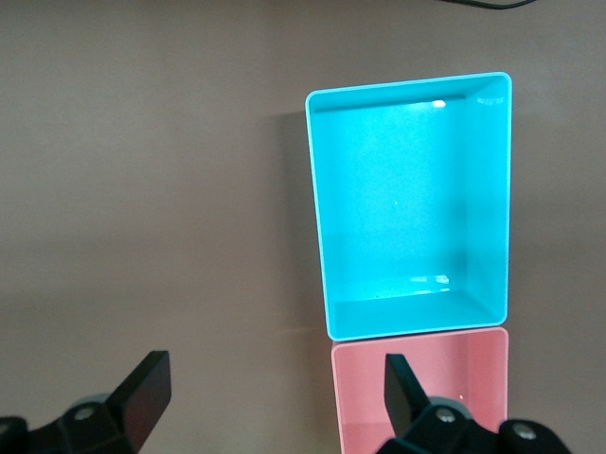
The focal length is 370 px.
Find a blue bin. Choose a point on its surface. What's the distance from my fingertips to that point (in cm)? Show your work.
Where the fingertips would meet: pixel (281, 361), depth ≈ 16.4 cm
Blue bin: pixel (411, 165), depth ≈ 53.7 cm
Forward = object depth − fingertip depth = 53.7 − 16.4 = 37.3 cm
Right of the fingertips ≈ 16.6 cm
Down from the fingertips ≈ -15.2 cm
Total distance = √(forward² + right² + down²) = √(37.3² + 16.6² + (-15.2)²) = 43.6 cm
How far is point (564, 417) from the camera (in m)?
0.625
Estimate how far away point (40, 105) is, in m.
0.516
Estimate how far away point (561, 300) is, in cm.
58.1
